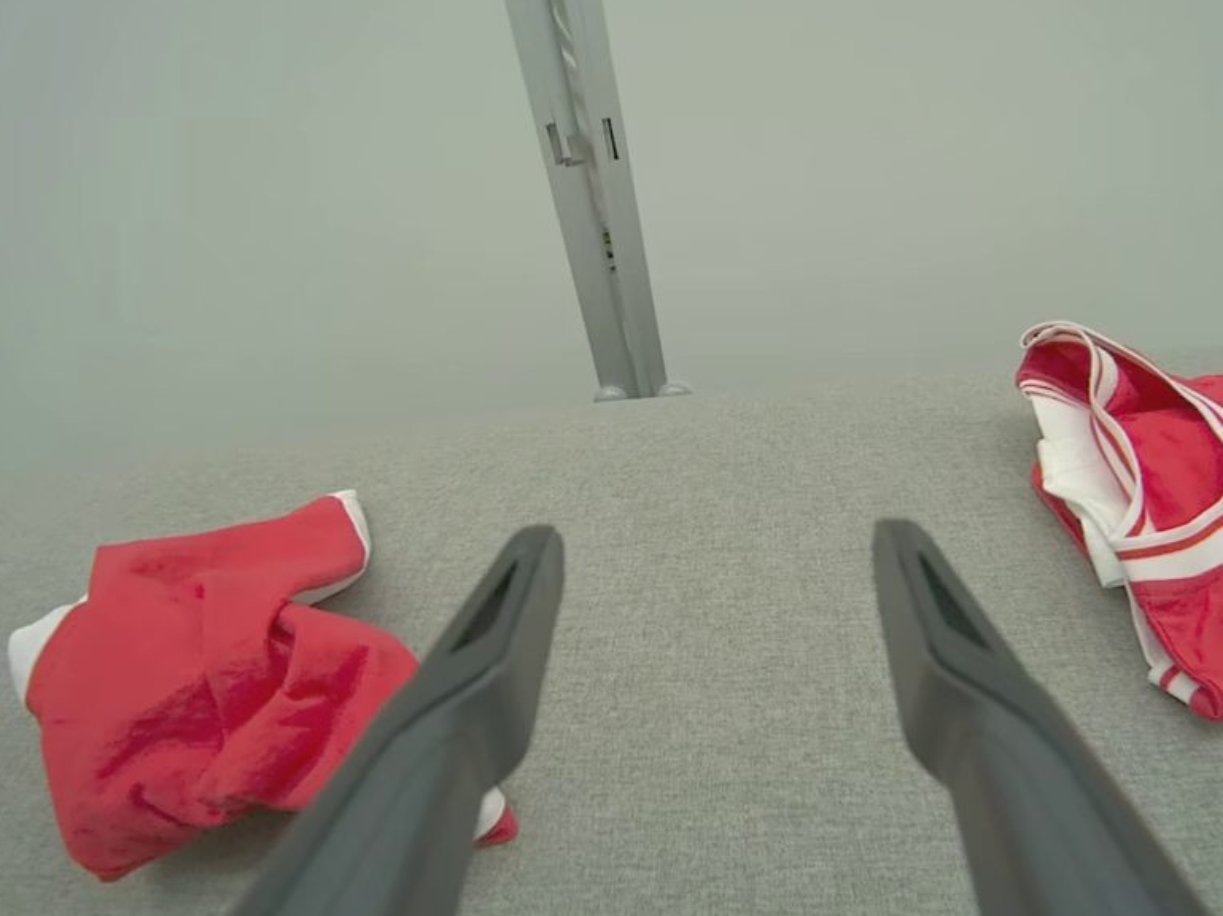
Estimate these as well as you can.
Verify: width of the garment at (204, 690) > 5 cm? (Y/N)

Y

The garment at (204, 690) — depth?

9.7 in

